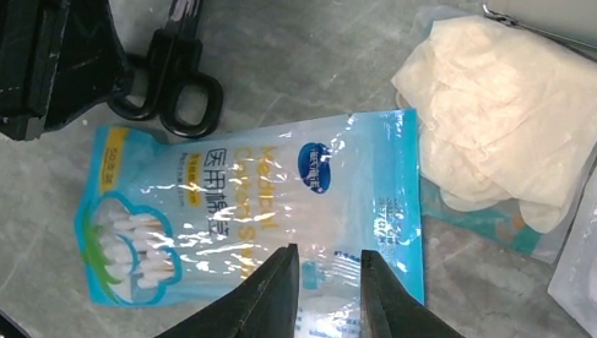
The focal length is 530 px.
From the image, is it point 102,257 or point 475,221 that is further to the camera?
point 102,257

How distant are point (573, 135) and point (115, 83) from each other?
0.670ft

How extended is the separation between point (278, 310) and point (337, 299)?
0.396 feet

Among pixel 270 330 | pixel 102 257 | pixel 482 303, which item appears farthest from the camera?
pixel 102 257

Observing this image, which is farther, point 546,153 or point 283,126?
point 283,126

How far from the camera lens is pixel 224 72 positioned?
26.7 cm

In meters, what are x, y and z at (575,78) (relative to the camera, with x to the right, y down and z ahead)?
(0.112, -0.037, 0.207)

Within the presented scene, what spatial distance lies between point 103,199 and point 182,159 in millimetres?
47

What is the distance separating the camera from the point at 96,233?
0.27 meters

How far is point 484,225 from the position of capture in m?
0.22

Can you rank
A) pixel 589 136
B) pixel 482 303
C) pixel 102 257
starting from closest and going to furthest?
pixel 589 136 < pixel 482 303 < pixel 102 257

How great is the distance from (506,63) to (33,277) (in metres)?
0.27

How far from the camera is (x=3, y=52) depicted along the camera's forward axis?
0.571 ft

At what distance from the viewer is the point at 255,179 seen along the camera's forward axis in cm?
24.6

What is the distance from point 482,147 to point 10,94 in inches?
6.91

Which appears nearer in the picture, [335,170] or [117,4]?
[335,170]

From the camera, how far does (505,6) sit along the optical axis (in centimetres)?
20.4

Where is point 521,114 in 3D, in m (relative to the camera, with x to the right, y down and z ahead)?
(0.092, -0.023, 0.213)

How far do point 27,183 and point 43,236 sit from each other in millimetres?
31

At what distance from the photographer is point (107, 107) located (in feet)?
0.94

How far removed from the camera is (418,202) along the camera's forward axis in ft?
0.76

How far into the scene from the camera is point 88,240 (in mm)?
276

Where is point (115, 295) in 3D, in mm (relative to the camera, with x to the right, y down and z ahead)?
(-93, 65, 277)
